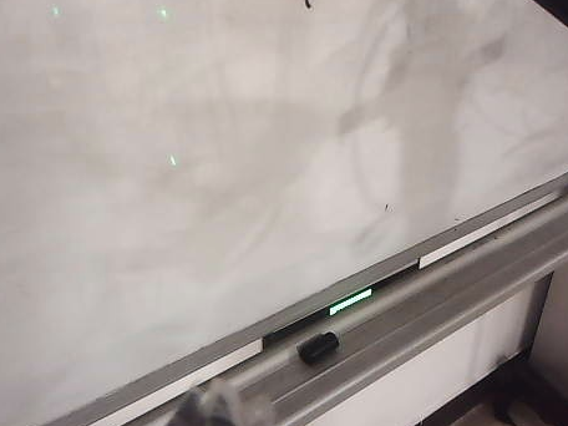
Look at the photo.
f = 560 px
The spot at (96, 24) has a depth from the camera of 11 in.
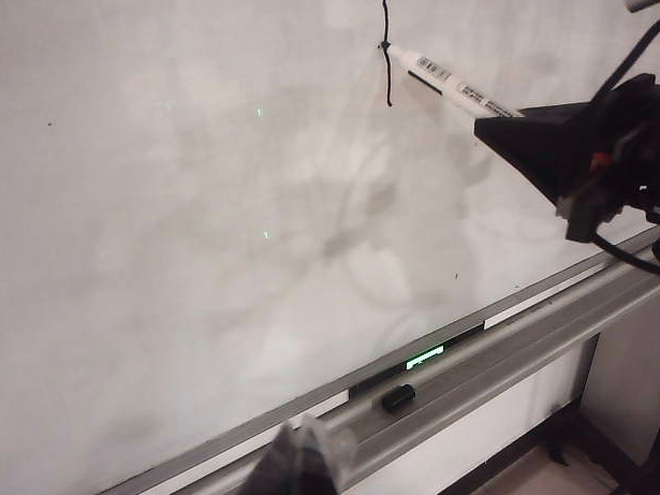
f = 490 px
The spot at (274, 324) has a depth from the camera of 15 in.
